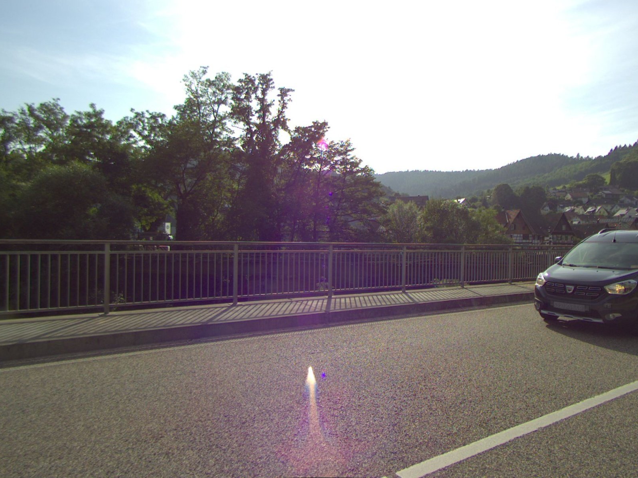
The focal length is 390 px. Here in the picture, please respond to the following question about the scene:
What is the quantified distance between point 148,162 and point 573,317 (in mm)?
29033

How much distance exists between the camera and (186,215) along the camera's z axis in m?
34.0

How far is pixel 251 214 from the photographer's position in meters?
34.0

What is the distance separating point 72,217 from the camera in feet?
82.6

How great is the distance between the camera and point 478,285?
36.9 ft

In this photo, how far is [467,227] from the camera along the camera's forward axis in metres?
61.7

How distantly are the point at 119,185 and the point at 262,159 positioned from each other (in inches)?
570

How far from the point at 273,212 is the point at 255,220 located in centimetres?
239

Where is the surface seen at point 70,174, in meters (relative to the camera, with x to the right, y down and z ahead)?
(-16.09, -4.02, 25.75)

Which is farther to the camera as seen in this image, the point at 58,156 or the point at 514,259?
the point at 58,156

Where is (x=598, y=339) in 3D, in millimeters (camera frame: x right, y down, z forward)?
(4330, 1500, 6004)

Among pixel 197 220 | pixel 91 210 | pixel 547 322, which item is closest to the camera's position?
pixel 547 322

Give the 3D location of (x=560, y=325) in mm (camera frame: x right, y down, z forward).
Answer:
(4334, 1494, 6949)

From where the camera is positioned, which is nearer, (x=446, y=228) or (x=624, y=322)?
(x=624, y=322)

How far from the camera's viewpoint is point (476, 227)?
2466 inches

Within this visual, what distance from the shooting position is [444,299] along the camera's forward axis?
887 centimetres

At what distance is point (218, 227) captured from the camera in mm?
35913

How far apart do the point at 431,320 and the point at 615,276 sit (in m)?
3.18

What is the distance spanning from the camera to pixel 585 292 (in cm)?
751

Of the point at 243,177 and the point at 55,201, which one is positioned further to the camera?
the point at 243,177

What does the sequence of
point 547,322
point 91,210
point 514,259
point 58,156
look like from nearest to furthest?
point 547,322, point 514,259, point 91,210, point 58,156

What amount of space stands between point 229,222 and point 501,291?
2893 cm

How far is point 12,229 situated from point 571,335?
2880 cm
